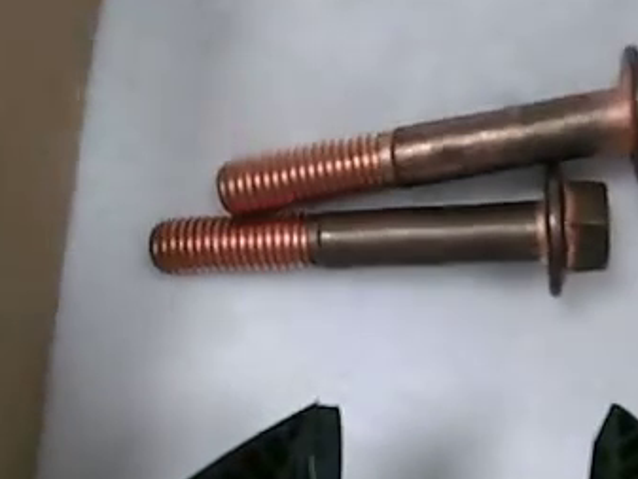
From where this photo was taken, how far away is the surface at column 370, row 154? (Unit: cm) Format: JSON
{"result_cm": 12.9}
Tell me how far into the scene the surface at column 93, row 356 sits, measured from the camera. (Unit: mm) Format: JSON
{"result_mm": 154}
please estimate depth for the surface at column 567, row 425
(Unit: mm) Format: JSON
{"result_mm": 150}
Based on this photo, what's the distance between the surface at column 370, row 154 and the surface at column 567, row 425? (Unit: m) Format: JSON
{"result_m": 0.062}
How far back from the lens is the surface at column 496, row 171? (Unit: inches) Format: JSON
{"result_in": 5.0}
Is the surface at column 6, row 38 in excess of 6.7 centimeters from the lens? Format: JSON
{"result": true}
